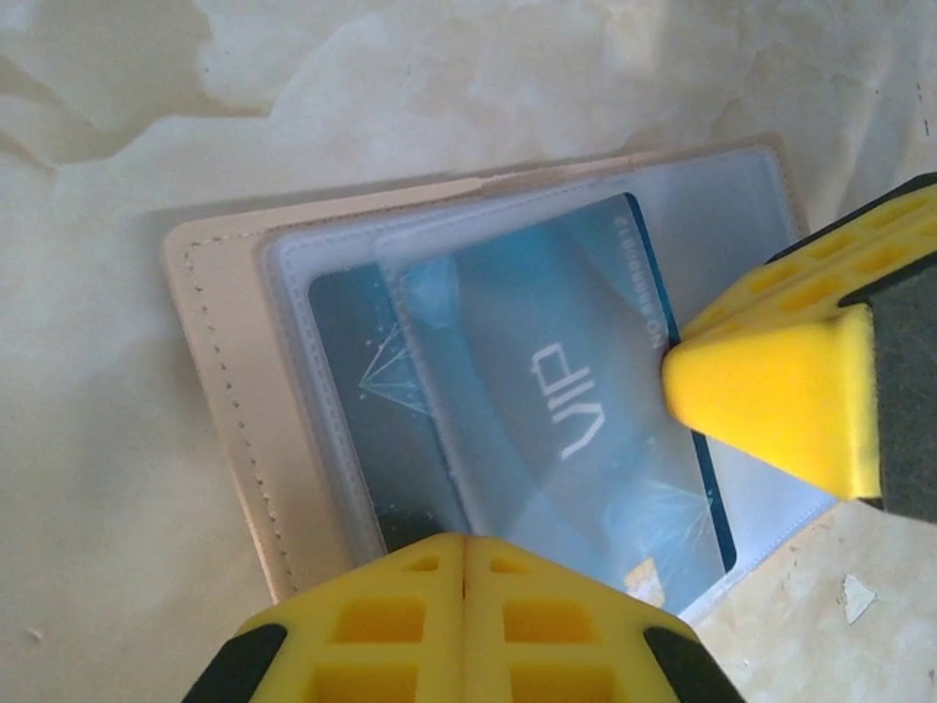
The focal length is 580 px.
Q: How far do I shift left or right to line up with the card holder at (224, 423)? Measure in meters.
A: left: 0.037
Q: How far is the blue card at (571, 396) from my fingertips? Measure in meters. Leave out the unit.
A: 0.040
Q: Depth estimate for the card holder at (224, 423), please. Measure in meters. Leave out the unit.
A: 0.090
Q: how far is the darker card at (359, 396) in front of gripper along the direction its pointing
Measure in meters. Leave out the unit.
A: 0.015
Q: Would you say the darker card at (359, 396) is left or right of the gripper?
A: left
